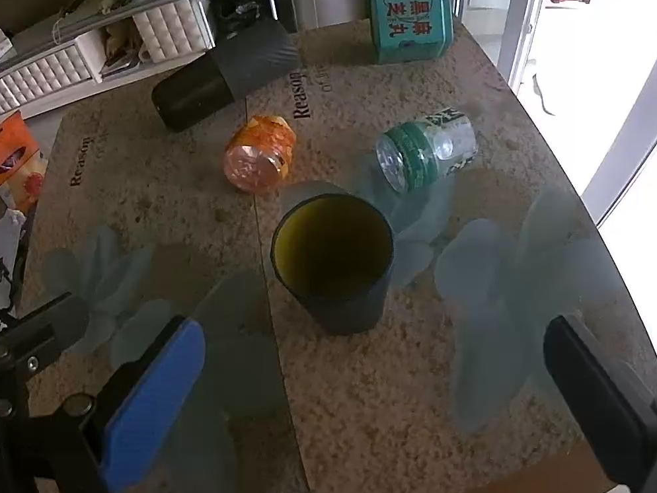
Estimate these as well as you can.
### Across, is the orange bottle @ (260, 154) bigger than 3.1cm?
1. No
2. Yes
2

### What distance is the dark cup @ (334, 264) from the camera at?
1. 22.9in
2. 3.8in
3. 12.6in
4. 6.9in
3

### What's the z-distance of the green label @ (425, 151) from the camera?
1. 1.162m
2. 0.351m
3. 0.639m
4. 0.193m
2

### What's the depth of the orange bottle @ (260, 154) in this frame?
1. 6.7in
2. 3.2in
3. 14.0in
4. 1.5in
3

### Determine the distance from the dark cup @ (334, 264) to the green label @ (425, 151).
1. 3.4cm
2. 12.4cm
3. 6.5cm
2

